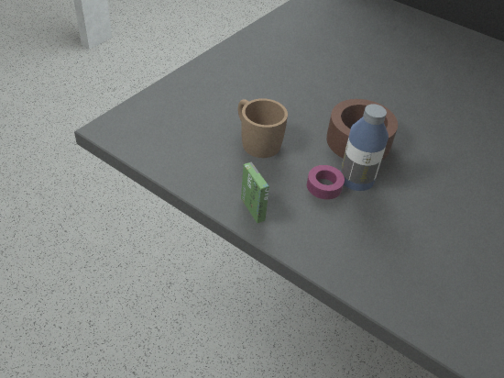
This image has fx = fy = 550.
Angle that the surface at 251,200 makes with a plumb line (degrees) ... 0°
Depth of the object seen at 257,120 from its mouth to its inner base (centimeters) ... 6.4 centimetres
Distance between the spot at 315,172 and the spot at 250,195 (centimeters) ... 12.0 centimetres
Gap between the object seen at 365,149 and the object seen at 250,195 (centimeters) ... 14.5 centimetres
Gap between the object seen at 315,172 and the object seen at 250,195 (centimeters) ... 8.8 centimetres
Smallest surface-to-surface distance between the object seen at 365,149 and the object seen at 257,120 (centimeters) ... 10.0 centimetres
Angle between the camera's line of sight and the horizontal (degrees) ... 46°
